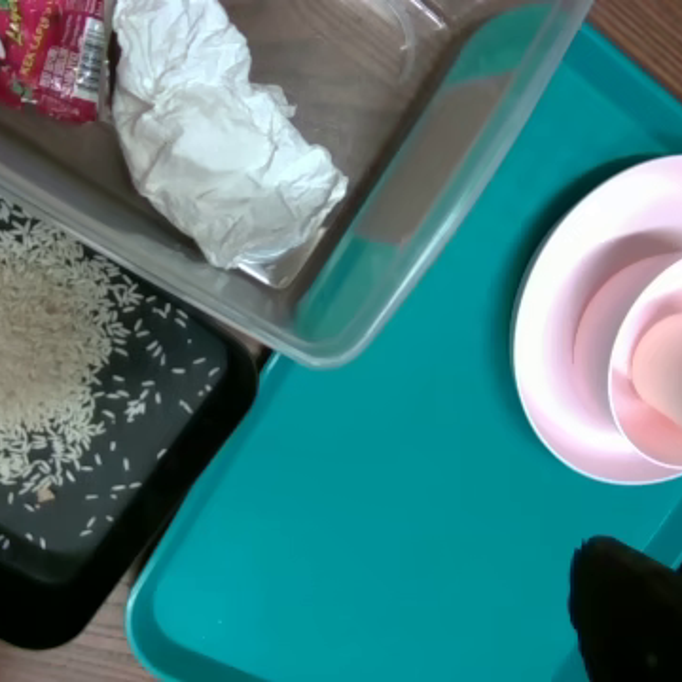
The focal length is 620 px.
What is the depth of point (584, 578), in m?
0.092
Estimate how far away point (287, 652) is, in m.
0.370
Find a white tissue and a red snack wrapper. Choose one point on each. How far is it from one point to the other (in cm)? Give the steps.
White tissue: pixel (247, 186), depth ≈ 25.8 cm
Red snack wrapper: pixel (33, 50), depth ≈ 25.7 cm
Difference in the image plane ≈ 10.7 cm
Depth difference = 25.8 - 25.7 = 0.1 cm
Distance = √(difference in the image plane² + depth difference²) = √(10.7² + 0.1²) = 10.7 cm
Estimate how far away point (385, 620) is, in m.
0.376
